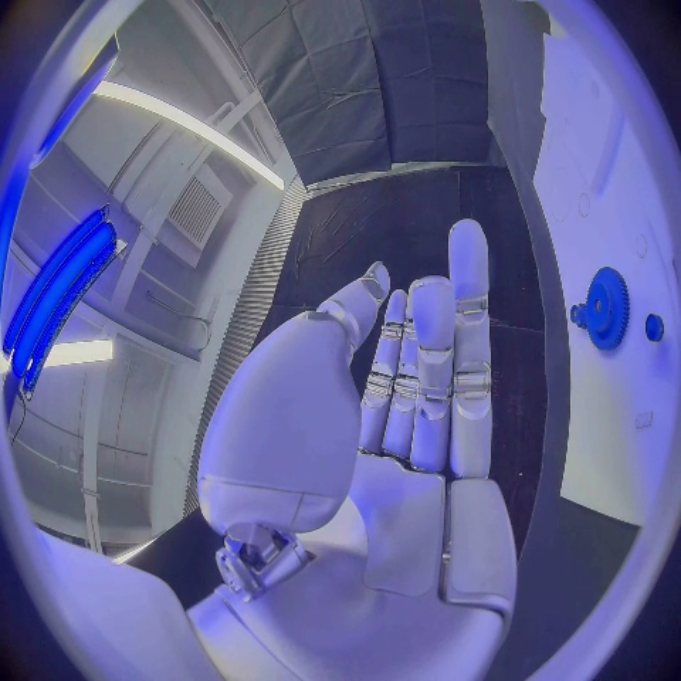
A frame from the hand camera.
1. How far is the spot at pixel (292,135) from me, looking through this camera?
Close to 0.957 metres.
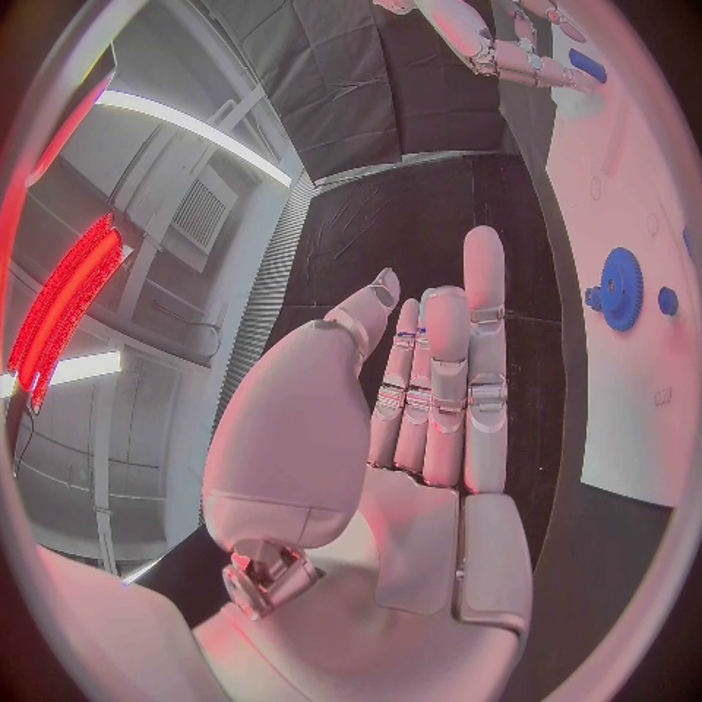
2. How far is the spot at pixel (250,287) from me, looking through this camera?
Close to 1.363 metres.
